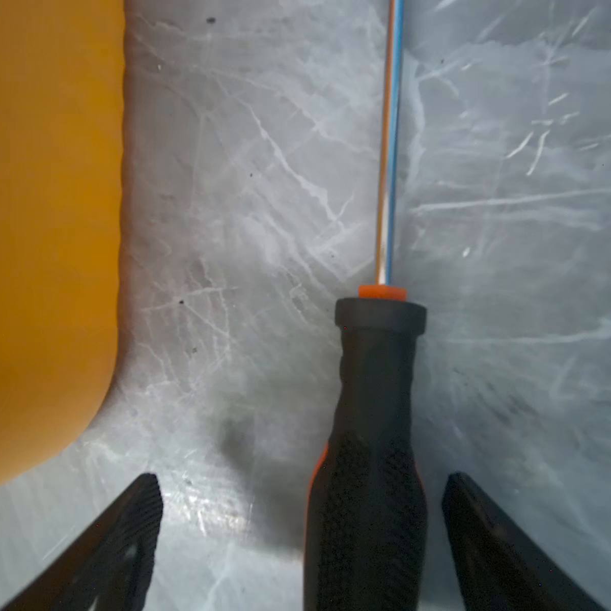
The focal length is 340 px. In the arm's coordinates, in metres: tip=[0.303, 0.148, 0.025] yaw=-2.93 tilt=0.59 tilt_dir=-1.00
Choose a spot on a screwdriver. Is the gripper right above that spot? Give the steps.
Screwdriver: pixel (365, 503)
Going straight down, the gripper lands at: (306, 493)
Gap right in the picture ~ 0.016 m
Gap up in the picture ~ 0.005 m, after correcting for the viewing angle (in raw pixels, the point is below the landing spot)
Picture right, in the arm's axes = (cos(yaw), sin(yaw)) = (cos(-2.93), sin(-2.93)) = (-0.978, -0.210)
Picture up, in the arm's axes = (-sin(yaw), cos(yaw)) = (0.210, -0.978)
Move = gap right * picture right + gap up * picture up = 0.016 * (-0.978, -0.210) + 0.005 * (0.210, -0.978) = (-0.015, -0.008) m
Target = tip + move = (0.303, 0.148) + (-0.015, -0.008) = (0.288, 0.140) m
Distance to move = sqrt((-0.015)**2 + (-0.008)**2) = 0.017 m
Lined up (within 0.02 m)? 0.017 < 0.02, so yes
